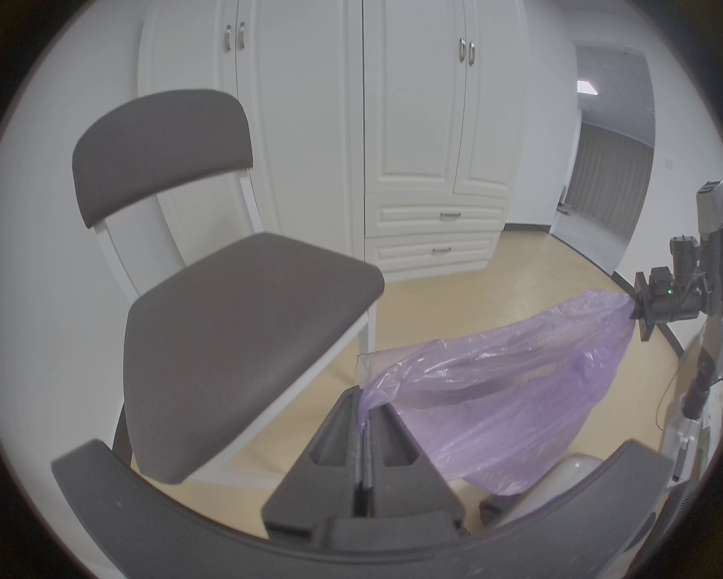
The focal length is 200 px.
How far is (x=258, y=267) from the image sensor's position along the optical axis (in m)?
0.308

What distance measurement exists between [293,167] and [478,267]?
109.2 cm

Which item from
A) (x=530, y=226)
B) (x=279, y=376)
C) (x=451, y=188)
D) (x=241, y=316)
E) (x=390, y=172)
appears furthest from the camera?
(x=530, y=226)

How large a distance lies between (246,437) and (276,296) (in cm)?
18.0

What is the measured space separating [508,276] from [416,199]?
2.653ft

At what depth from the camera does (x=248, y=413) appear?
138 millimetres

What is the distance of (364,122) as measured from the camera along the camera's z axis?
524mm

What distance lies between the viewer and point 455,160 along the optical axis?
2.151 feet

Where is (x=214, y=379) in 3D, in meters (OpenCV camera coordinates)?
(-0.140, 0.086, 0.149)

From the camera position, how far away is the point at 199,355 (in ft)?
0.552

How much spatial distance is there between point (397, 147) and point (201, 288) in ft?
2.366

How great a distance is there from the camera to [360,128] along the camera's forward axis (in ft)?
1.753

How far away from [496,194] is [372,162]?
64.0cm

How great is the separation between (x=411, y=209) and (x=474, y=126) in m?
0.454

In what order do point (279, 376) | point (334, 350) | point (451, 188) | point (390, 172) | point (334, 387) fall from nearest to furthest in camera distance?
point (279, 376), point (334, 350), point (334, 387), point (390, 172), point (451, 188)

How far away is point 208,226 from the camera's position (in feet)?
1.990

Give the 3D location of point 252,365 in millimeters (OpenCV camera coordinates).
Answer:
(-105, 72, 167)

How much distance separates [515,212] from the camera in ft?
4.931

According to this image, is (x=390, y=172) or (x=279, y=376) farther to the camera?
(x=390, y=172)

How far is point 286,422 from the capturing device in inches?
18.88

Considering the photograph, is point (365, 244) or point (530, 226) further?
point (530, 226)

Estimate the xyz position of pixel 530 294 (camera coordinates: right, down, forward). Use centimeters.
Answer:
(96.6, 2.6, 89.5)

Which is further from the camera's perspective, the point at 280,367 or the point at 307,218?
the point at 307,218
